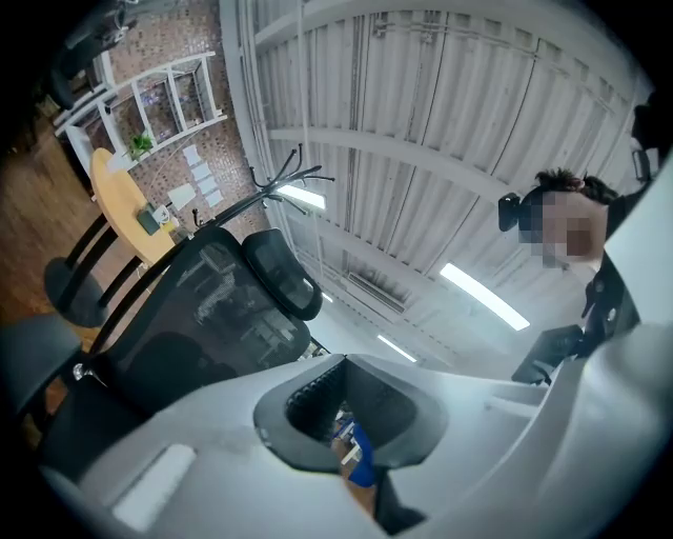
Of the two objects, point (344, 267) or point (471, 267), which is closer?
point (471, 267)

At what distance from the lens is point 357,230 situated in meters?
2.636

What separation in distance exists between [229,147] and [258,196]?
102.28 inches

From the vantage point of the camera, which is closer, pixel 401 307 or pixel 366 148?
pixel 366 148

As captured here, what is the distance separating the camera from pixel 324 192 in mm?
2497

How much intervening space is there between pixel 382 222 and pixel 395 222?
221 mm

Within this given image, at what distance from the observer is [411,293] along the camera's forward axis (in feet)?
8.857

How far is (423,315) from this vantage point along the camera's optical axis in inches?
112.99

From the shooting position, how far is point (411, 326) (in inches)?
131.42

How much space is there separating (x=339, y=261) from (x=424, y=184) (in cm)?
231.4

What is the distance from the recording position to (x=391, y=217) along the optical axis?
6.709 ft

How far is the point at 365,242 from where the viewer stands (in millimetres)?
2676

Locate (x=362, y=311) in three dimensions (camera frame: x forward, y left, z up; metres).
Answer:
(3.909, -0.556, -0.988)

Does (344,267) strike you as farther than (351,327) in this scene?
No

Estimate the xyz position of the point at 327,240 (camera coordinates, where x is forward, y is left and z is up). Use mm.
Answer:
(3203, 258, 642)

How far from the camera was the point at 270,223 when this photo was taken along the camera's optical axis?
3350mm

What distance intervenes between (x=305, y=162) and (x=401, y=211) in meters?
1.583

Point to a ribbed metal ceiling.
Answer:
(442, 126)
